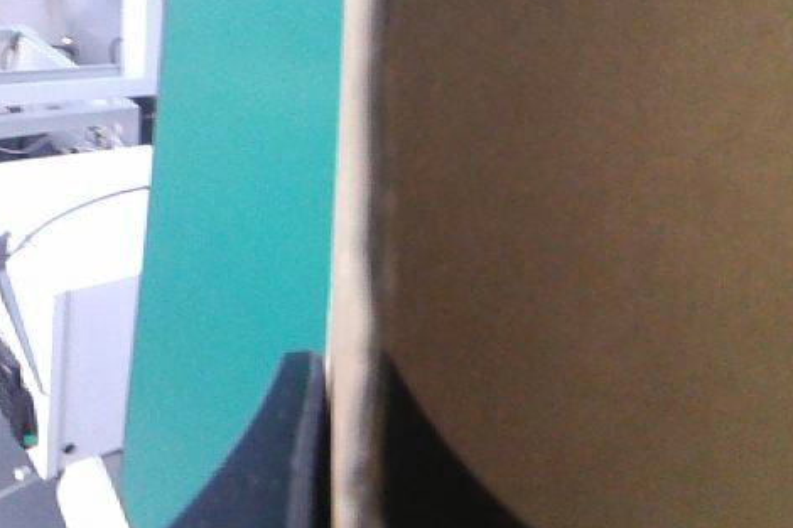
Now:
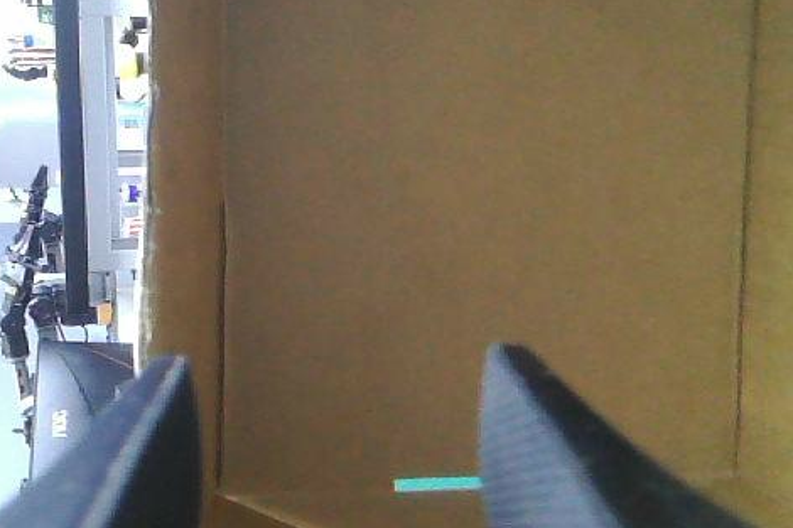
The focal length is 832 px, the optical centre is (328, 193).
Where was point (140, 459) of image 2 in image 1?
on the gripper
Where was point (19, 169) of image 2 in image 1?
out of view
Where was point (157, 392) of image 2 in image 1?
on the gripper
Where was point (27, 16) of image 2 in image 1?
out of view
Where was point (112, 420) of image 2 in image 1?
on the gripper
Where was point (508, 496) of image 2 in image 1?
on the gripper
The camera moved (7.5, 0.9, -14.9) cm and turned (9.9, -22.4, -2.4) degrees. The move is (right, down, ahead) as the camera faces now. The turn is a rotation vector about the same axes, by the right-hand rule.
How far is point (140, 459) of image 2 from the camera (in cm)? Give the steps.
In image 1: it moves with the camera, so can't triangulate
Depth by eye ≈ 9.0 cm
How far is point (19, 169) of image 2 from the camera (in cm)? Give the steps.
In image 1: out of view, so can't triangulate
Depth by eye ≈ 473.0 cm
